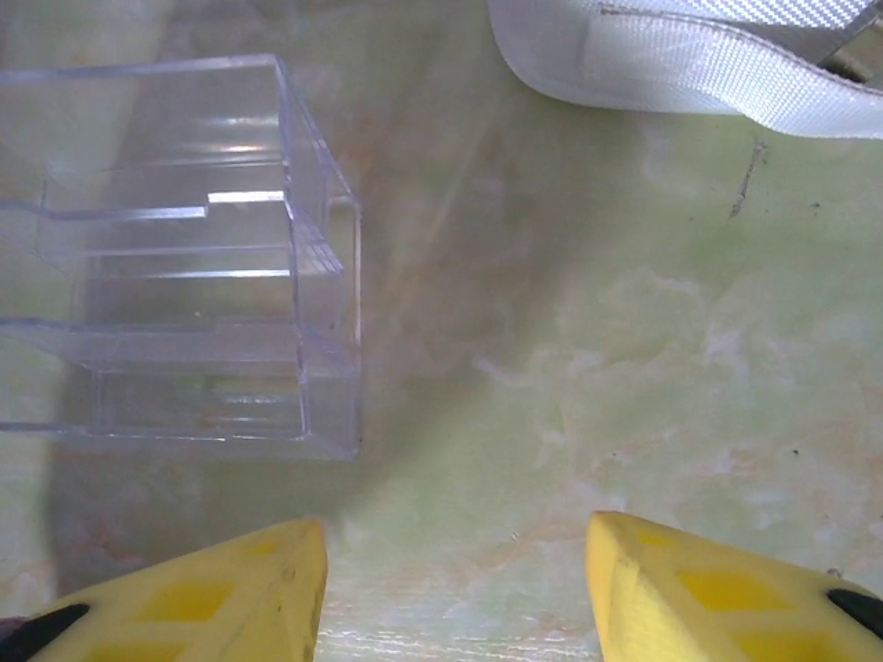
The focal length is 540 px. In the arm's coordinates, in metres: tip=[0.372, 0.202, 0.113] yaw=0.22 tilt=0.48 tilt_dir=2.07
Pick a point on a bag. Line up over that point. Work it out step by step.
Bag: pixel (795, 65)
Spot straight below the gripper: (494, 442)
Offset right in the picture ≈ 0.075 m
Offset up in the picture ≈ 0.096 m
Picture right, in the arm's axes = (cos(yaw), sin(yaw)) = (cos(0.22), sin(0.22)) = (0.976, 0.218)
Picture up, in the arm's axes = (-sin(yaw), cos(yaw)) = (-0.218, 0.976)
Move = offset right × picture right + offset up × picture up = 0.075 × (0.976, 0.218) + 0.096 × (-0.218, 0.976) = (0.052, 0.110) m
New position = tip + move = (0.372, 0.202) + (0.052, 0.110) = (0.424, 0.312) m
Length of the move = √(0.052² + 0.110²) = 0.122 m
Lined up before moving (within 0.02 m)? 0.122 ≥ 0.02, so no
